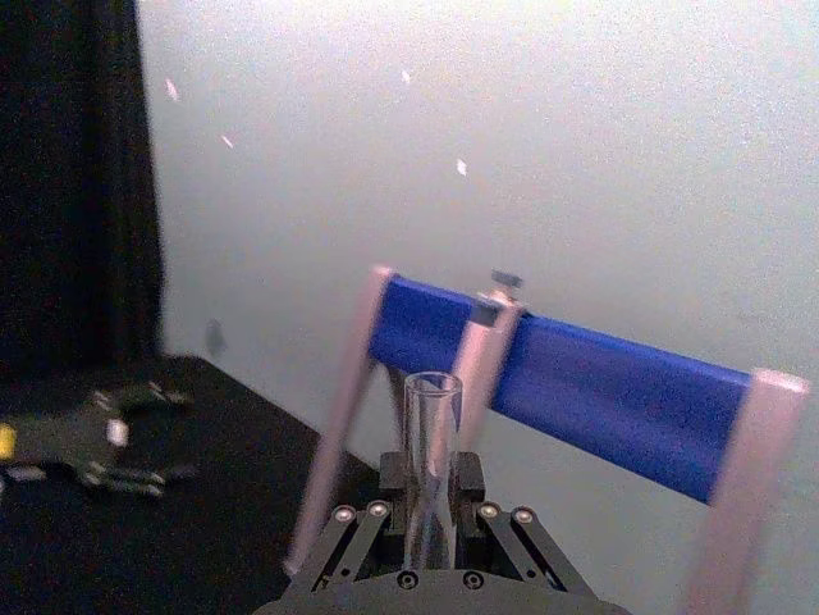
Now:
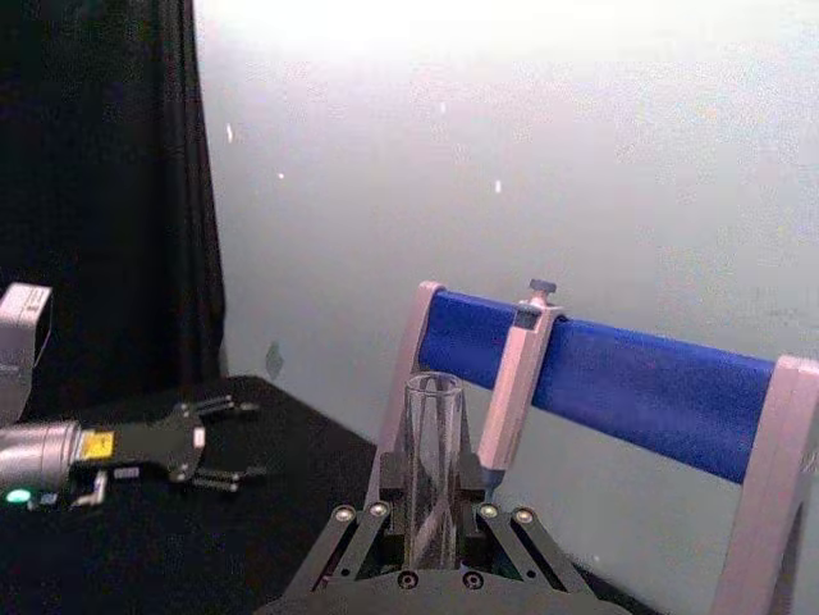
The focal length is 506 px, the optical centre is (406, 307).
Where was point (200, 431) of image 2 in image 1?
[117, 425]
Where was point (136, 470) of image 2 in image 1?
[40, 472]
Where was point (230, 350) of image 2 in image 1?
[169, 322]
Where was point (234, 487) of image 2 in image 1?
[157, 490]
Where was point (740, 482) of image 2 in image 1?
[709, 502]
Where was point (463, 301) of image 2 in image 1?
[420, 290]
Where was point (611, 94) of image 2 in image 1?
[587, 73]
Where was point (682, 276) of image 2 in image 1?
[650, 273]
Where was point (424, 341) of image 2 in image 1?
[376, 330]
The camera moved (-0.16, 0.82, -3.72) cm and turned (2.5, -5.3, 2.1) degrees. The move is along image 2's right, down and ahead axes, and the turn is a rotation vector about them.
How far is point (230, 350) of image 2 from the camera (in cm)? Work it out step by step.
Match in image 1: (169, 322)
Lens distortion: small
Without the rotation = (169, 322) rotated by (-2.5, 5.3, -2.1) degrees = (224, 351)
Shift in x = 224 − 230 = -6 px, too small to triangulate
Depth by eye ≈ 106.5 cm
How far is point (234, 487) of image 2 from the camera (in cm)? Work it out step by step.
Match in image 1: (157, 490)
Lens distortion: small
Without the rotation = (157, 490) rotated by (-2.5, 5.3, -2.1) degrees = (216, 516)
Shift in y = 516 − 487 = 29 px
Pixels from centre = 516 − 307 = 209 px
Depth = (focal length × move down − pixels from centre × move ahead) / shift = (506 × 0.82 − 209 × (-3.72)) / 29 = (414.92 − (-777.48)) / 29 = 1192.4 / 29 = 41.1 cm
